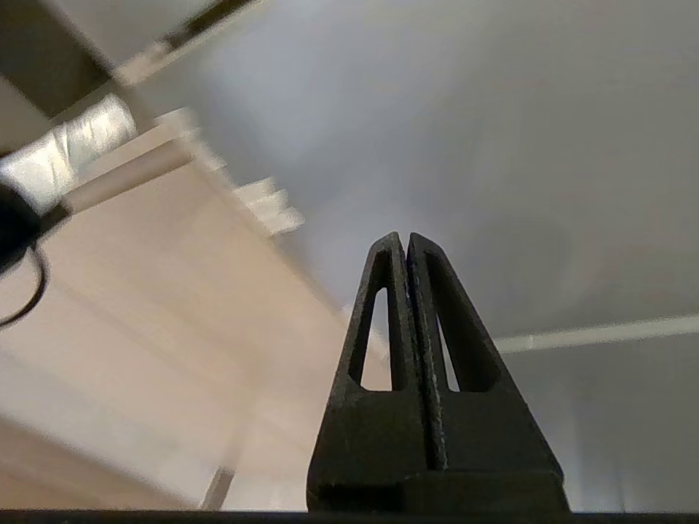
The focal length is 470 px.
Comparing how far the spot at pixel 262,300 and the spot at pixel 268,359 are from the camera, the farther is the spot at pixel 268,359.
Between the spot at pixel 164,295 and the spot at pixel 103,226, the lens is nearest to the spot at pixel 103,226.
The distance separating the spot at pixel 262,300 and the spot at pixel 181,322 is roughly 19.9 centimetres.
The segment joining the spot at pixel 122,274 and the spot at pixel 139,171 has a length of 24.0 centimetres.
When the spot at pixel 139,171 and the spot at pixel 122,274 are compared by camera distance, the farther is the spot at pixel 122,274.
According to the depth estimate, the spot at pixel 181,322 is 80.3 centimetres from the camera.
